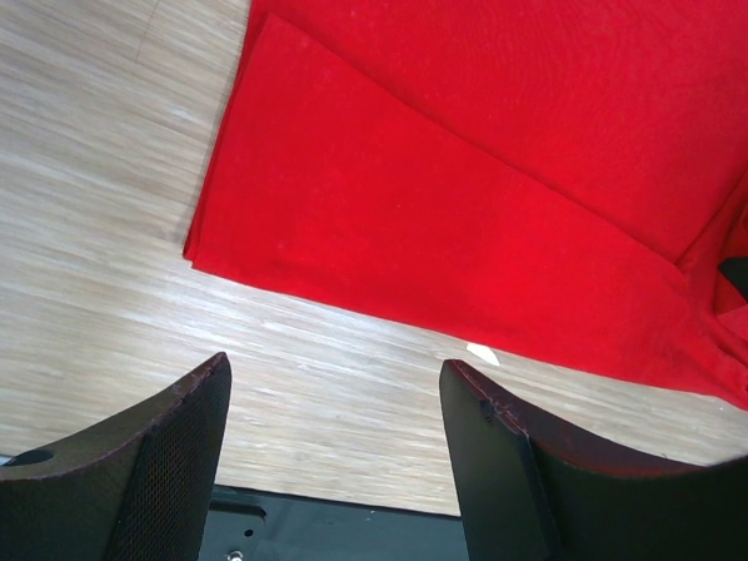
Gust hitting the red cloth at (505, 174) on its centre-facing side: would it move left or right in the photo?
right

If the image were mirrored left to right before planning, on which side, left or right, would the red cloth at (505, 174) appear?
left

